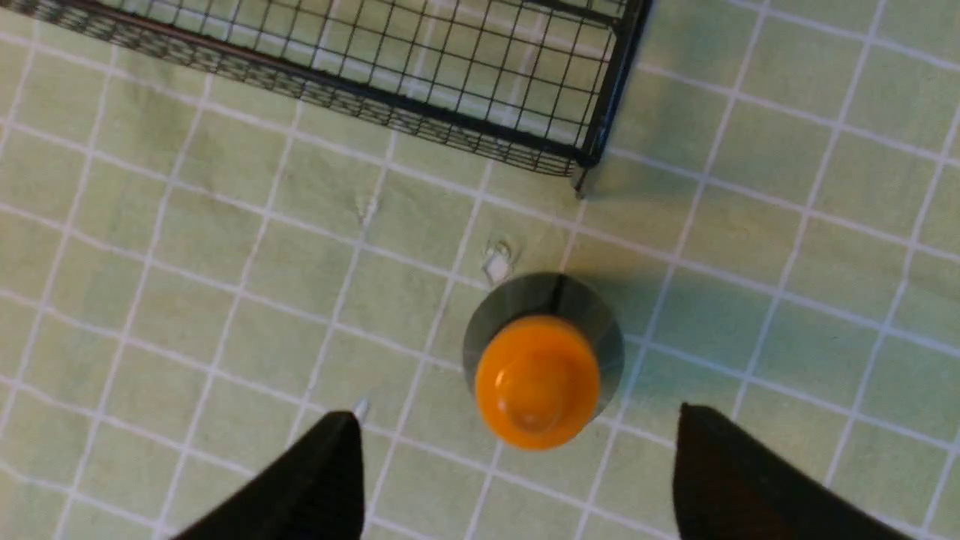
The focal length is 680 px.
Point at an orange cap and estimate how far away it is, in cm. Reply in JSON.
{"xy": [537, 381], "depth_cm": 18.7}
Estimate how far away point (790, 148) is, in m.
0.314
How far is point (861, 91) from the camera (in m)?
0.312
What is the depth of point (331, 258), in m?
0.329
